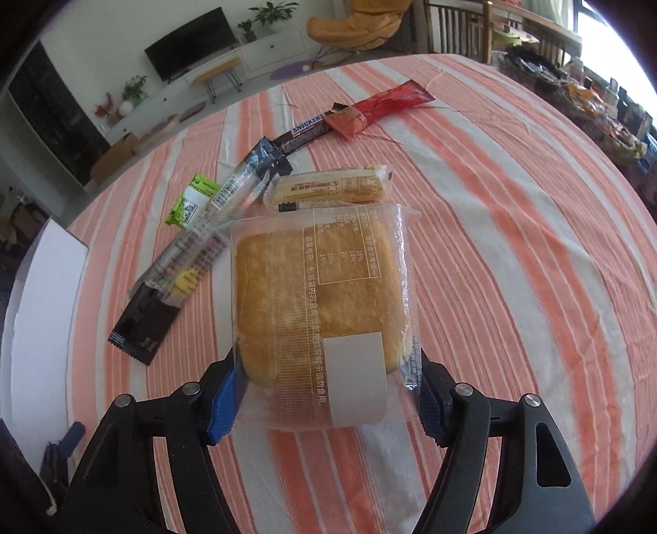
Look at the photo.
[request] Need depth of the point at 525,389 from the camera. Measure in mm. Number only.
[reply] 104
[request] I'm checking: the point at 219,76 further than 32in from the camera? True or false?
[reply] true
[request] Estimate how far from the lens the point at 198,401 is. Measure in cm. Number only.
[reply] 7.0
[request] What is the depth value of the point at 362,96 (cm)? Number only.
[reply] 28.2
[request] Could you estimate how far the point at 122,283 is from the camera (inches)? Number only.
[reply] 9.0
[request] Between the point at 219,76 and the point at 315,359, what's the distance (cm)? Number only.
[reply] 276.8
